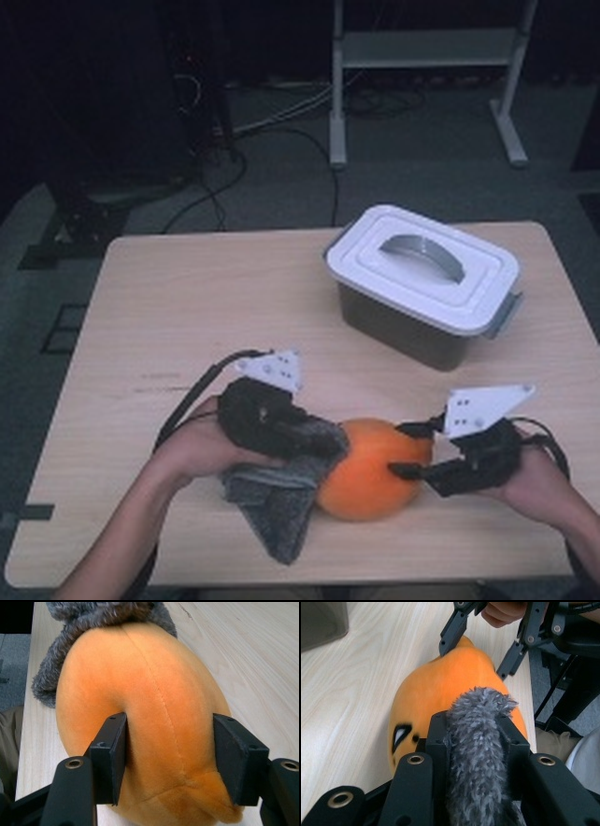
Operator: Please report the distance between the lens and the spot at pixel (171, 615). (Unit: centimetres) Number only.
Robot: 35.7
Operator: From the camera, how far is the spot at pixel (35, 628)? (Unit: centimetres) Number only.
Robot: 32.3
Operator: Depth estimate for the cloth at (92, 620), please. (Unit: centimetres) Number only.
Robot: 10.8
Operator: Which one's further back, the spot at pixel (266, 663) or the orange plush at (152, 681)?
Robot: spot at pixel (266, 663)
Operator: How far back from the lens is the spot at pixel (144, 813)? (Unit: centimetres) Number only.
Robot: 9.1
Operator: What margin of depth does the spot at pixel (178, 624) have over the spot at pixel (125, 720)? (Unit: centimetres) Number only.
Robot: 24.9
